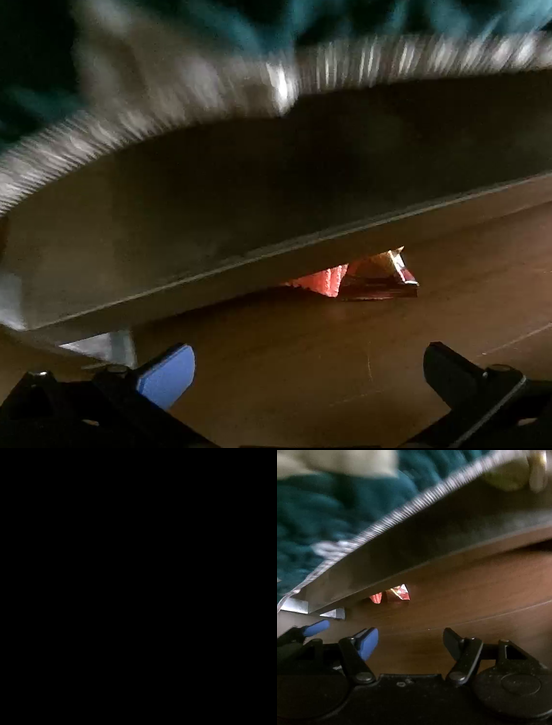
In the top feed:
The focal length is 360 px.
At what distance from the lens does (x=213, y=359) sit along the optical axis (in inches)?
9.38

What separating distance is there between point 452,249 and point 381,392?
0.381 feet

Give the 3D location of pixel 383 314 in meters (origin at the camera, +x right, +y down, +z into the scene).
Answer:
(0.072, 0.060, 0.230)

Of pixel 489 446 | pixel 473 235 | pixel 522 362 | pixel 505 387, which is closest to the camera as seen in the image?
pixel 489 446

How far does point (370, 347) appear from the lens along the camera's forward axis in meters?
0.221

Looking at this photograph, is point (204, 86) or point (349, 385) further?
point (349, 385)

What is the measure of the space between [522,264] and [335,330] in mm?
149

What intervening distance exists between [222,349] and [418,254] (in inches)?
6.14

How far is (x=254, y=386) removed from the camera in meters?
0.223

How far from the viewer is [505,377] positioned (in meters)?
0.079

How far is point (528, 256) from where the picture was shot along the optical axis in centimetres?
22.5

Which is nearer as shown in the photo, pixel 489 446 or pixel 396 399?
pixel 489 446

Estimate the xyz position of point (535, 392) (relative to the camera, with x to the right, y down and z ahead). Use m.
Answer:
(0.068, 0.044, 0.070)

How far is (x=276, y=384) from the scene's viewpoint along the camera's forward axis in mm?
221

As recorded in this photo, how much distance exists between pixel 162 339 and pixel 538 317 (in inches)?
10.85

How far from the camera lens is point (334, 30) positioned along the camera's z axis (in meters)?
0.075

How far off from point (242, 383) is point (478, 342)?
0.530 ft

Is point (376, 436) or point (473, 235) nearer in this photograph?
point (376, 436)

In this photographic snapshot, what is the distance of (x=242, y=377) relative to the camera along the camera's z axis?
22.9 centimetres

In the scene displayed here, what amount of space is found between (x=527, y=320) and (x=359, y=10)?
0.235 m

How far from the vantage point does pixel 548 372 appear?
7.01 inches

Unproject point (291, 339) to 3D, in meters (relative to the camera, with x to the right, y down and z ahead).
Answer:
(0.009, 0.077, 0.235)

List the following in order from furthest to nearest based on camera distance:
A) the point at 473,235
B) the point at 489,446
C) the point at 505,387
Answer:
the point at 473,235
the point at 505,387
the point at 489,446
